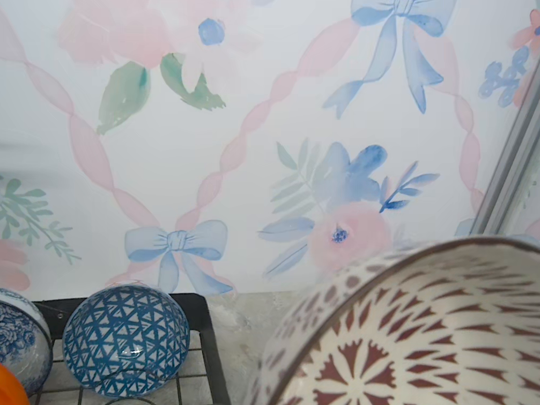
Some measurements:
Point (189, 297) is at a depth of 39.8 cm.
The estimated depth of point (414, 148) from the camera is 56.2 cm.
For point (215, 96) versus point (452, 56), the deeper object is point (452, 56).
The range from the camera to point (172, 324) is 37.3 cm.
The distance between the camera and point (25, 226) comes out to 42.8 cm.
The z-distance from the camera to point (86, 178) is 43.2 cm.
Taking depth into account, point (172, 324) and point (452, 56) are 49.1 cm apart.
